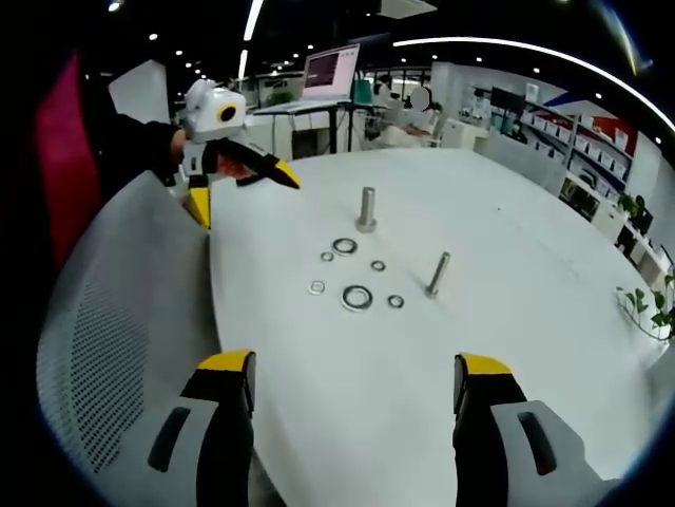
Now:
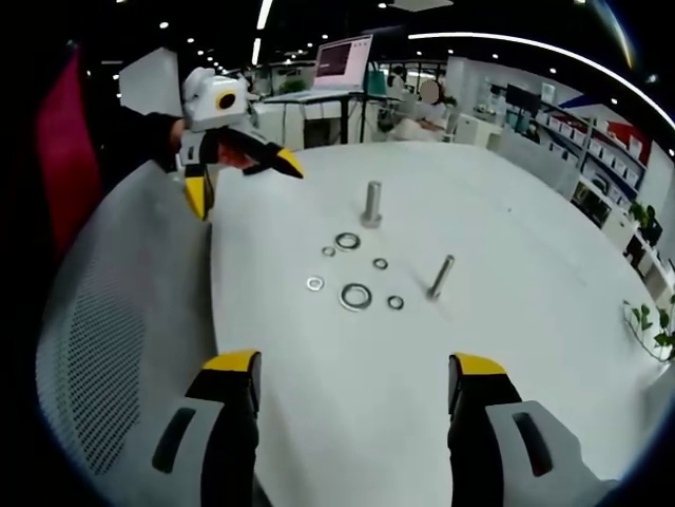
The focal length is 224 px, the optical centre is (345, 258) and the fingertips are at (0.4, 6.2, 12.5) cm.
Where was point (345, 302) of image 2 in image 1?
[347, 303]
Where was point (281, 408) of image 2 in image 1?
[280, 409]
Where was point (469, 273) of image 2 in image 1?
[465, 270]
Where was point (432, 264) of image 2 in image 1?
[429, 263]
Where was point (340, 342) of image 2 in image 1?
[344, 342]
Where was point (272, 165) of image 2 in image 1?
[269, 175]
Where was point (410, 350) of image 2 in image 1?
[413, 346]
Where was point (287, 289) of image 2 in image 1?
[288, 294]
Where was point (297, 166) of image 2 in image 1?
[293, 176]
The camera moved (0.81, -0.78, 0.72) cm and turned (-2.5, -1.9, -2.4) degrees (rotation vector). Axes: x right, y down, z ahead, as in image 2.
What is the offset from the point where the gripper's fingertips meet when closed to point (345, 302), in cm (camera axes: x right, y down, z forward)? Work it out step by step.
In image 1: (347, 303)
Lens distortion: small
Corrected for the turn = (347, 303) rotated by (2.5, 1.9, 2.4) degrees = (353, 293)
Shift in y = 293 - 302 = -9 px, too small to triangulate
Estimated depth ~ 23.4 cm
Right of the camera = (x - centre x) * depth / focal length = (345 - 345) * 23.4 / 224 = 0.0 cm
Down from the camera = (y - centre y) * depth / focal length = (302 - 258) * 23.4 / 224 = 4.6 cm
From the fingertips = (right, down, depth) - fingertips = (0.0, 4.6, 23.4) - (0.4, 6.2, 12.5) = (-0.4, -1.6, 10.9) cm
Between the fingers? no
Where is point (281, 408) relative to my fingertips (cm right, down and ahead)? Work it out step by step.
In image 1: (280, 409)
Lens distortion: too large to triangulate
Estimated depth ~ 15.2 cm
Right of the camera ~ -5.4 cm
Down from the camera ~ 12.6 cm
From the fingertips = (right, down, depth) - fingertips = (-5.4, 12.6, 15.2) - (0.4, 6.2, 12.5) = (-5.8, 6.4, 2.7) cm
Between the fingers? no
